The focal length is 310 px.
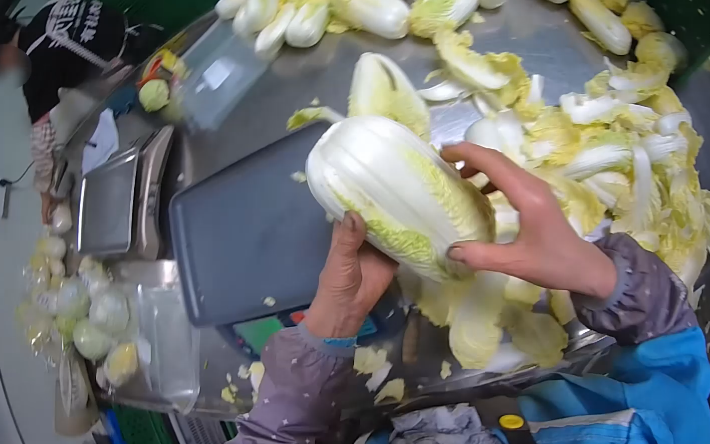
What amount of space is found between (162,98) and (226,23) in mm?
289

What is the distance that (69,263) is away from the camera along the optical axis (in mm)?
831

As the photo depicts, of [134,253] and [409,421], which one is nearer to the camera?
[409,421]

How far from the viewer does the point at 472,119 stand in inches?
19.73

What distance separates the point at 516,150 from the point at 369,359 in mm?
423

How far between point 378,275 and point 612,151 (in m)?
0.44

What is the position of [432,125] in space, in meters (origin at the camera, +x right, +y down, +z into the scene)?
(0.139, -0.173, 0.520)

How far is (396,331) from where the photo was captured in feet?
1.54

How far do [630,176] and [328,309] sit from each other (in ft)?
1.65

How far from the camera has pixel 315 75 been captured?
625 mm

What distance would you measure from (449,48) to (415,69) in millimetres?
157

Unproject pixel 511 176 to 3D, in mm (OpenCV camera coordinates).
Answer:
(103, -30, 182)

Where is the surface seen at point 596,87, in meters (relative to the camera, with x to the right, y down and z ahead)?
(0.434, -0.242, 0.383)

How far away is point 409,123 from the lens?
18.90 inches

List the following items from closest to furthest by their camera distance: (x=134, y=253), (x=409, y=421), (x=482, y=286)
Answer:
(x=409, y=421) → (x=482, y=286) → (x=134, y=253)

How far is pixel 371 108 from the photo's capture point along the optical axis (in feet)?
1.62

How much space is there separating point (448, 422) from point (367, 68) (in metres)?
0.55

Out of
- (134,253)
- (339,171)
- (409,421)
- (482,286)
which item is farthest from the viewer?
(134,253)

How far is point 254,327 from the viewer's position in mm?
473

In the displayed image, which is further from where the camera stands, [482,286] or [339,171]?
[482,286]

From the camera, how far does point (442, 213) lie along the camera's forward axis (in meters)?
0.22

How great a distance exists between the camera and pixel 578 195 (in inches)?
15.64

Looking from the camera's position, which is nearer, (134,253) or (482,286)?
(482,286)
